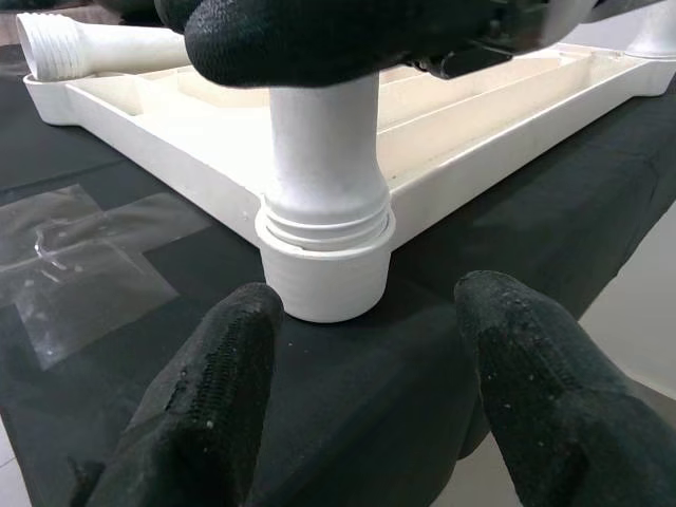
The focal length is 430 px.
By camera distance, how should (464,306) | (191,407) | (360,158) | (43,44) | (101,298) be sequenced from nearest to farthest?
(191,407) < (464,306) < (360,158) < (101,298) < (43,44)

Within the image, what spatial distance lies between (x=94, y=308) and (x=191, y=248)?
0.052 metres

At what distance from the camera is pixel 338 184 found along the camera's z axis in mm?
136

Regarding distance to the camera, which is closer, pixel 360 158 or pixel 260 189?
pixel 360 158

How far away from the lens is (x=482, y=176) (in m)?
0.239

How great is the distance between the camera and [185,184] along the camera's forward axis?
0.774 feet

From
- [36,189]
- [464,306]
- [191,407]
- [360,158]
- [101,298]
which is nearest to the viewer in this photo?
[191,407]

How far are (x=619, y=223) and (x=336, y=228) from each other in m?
0.235

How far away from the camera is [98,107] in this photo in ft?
0.952

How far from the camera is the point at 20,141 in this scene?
315mm

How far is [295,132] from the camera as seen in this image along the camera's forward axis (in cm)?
12.7

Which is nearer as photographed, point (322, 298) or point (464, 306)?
point (464, 306)

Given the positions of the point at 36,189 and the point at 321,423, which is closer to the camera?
the point at 321,423

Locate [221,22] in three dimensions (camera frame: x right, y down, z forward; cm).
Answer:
(-2.0, -3.9, 6.9)

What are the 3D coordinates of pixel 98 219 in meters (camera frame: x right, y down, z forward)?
(-0.135, -0.020, 0.231)

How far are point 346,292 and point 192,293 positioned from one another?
71mm

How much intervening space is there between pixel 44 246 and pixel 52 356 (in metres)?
0.081

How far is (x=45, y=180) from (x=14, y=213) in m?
0.043

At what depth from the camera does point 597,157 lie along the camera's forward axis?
0.306 meters

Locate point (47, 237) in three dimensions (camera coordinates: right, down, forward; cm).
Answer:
(-15.3, -1.0, 21.4)

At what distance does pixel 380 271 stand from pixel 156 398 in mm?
110

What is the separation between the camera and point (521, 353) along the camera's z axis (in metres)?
0.069

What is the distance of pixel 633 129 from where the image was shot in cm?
35.6
